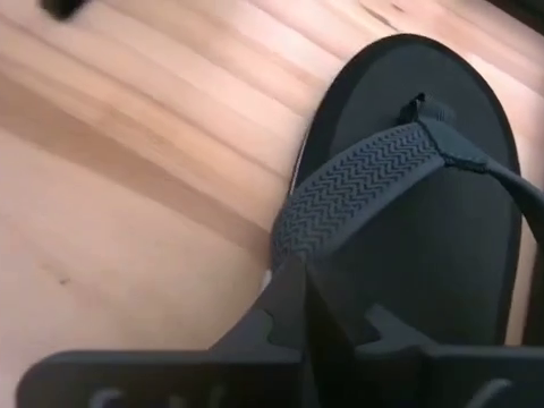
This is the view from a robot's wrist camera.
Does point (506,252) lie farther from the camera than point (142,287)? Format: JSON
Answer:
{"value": true}
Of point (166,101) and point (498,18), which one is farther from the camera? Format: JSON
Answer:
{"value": "point (498,18)"}
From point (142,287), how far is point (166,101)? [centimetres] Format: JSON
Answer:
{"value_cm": 8.7}
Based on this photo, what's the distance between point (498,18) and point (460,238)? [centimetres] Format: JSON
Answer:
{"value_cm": 20.2}
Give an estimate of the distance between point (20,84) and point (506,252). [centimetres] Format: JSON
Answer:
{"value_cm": 23.4}
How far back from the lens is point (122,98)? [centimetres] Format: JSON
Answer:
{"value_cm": 17.0}
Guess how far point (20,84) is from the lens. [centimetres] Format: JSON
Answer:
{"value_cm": 16.0}
